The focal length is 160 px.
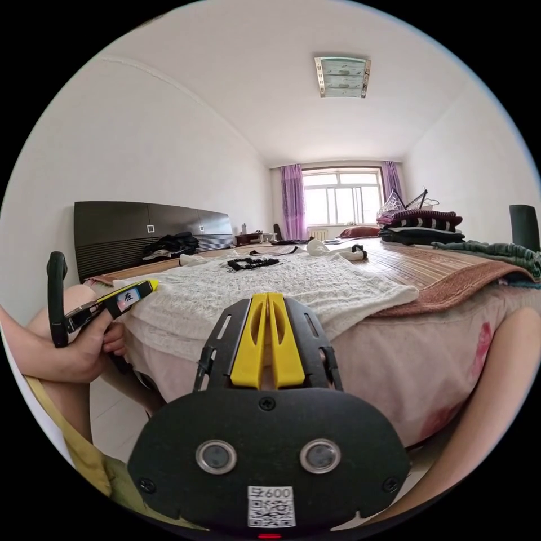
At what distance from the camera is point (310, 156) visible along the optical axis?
393.4 centimetres

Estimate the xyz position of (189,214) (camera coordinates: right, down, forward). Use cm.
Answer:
(-115.0, -88.2, 194.3)

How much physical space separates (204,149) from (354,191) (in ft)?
14.992

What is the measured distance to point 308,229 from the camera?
17.198 feet

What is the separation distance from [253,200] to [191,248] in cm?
304.8

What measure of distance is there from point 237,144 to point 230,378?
4271 millimetres

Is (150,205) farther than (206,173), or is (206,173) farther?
(206,173)

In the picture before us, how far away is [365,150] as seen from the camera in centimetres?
310.6

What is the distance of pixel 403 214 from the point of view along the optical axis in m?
0.591

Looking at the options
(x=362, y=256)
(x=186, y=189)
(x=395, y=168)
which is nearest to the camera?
(x=362, y=256)

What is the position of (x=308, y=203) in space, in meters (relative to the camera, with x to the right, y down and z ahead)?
(1.278, -2.533, 4.974)

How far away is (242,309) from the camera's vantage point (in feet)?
0.323

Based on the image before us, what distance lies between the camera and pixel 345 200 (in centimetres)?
456.5

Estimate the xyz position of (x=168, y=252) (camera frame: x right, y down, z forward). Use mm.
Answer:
(-843, -202, 1127)

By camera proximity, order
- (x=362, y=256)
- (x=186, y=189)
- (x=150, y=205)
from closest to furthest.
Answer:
(x=362, y=256), (x=150, y=205), (x=186, y=189)

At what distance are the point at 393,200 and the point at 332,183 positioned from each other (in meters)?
2.294

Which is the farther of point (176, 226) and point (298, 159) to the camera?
point (298, 159)

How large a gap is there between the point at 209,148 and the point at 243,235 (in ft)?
6.101

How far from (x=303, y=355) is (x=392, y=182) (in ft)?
19.450

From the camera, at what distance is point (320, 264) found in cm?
45.0

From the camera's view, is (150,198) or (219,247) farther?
(219,247)

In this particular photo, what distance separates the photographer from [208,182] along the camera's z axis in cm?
228.8

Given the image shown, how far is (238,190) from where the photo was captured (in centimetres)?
316.5
